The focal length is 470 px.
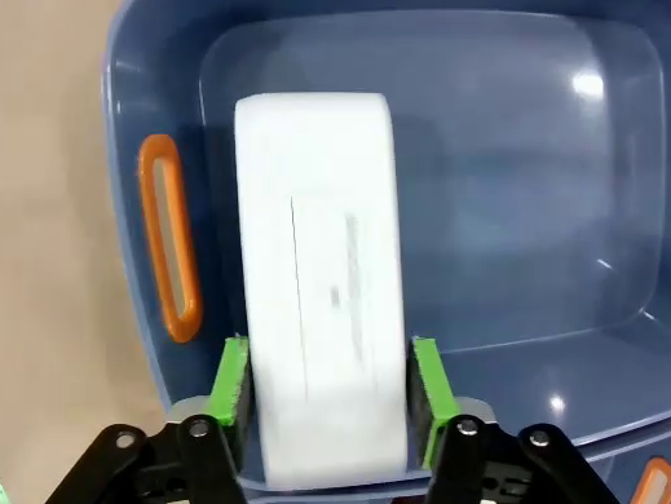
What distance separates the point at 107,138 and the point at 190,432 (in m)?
0.09

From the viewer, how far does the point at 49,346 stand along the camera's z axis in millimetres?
259

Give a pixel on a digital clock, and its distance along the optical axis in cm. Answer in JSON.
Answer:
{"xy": [321, 277], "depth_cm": 13.1}

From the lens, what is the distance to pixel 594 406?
191mm

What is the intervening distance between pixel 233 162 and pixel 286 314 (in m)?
0.12

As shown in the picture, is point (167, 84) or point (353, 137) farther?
point (167, 84)

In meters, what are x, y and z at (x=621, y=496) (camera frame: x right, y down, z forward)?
(0.217, 0.184, 0.273)

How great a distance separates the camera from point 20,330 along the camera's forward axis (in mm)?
256

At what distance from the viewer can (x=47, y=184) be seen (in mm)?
233

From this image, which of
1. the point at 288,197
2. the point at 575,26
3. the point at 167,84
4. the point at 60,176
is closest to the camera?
the point at 288,197

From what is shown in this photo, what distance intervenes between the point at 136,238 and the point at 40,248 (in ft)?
0.48

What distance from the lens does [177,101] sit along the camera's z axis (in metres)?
0.19

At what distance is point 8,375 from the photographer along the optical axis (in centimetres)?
26.5

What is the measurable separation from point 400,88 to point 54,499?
214mm

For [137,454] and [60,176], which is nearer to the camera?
[137,454]

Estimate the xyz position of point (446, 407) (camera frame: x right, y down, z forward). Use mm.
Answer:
(28, 39, 111)

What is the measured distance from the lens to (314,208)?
0.13 m

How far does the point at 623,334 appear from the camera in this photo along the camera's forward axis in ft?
0.80
